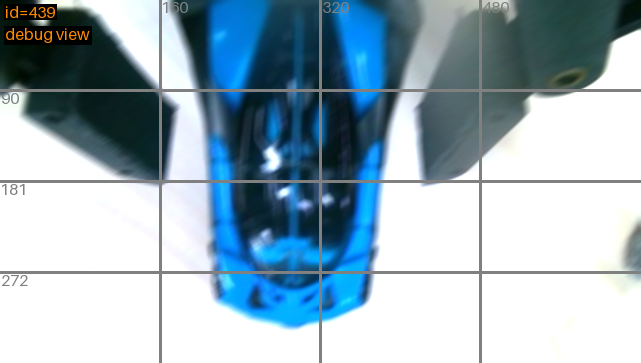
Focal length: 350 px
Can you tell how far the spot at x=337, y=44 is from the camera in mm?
101 mm.

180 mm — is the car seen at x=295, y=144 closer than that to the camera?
Yes.

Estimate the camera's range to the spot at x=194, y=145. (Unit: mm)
144 mm.

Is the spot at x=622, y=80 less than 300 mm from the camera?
Yes.

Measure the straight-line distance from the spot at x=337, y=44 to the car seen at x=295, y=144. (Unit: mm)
31 mm.

